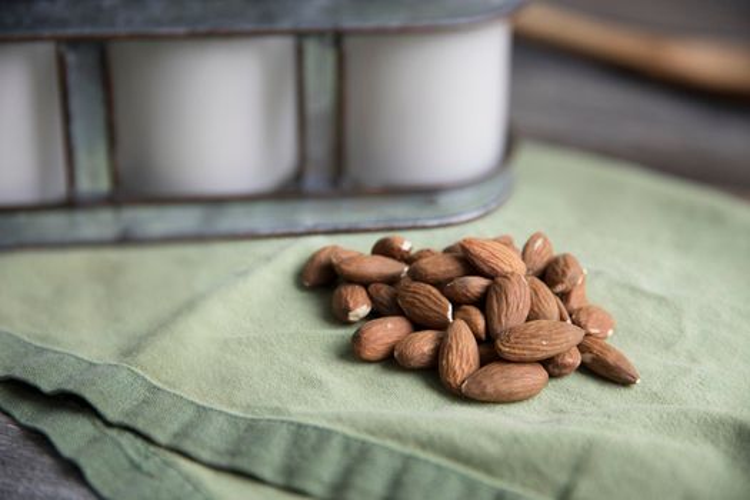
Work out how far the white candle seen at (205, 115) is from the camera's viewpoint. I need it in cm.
52.9

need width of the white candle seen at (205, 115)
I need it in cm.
5.2

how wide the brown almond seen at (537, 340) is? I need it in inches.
0.4

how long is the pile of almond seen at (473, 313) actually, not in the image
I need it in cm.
8.8

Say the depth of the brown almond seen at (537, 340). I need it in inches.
18.1

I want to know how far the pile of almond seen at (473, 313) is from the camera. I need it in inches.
18.5

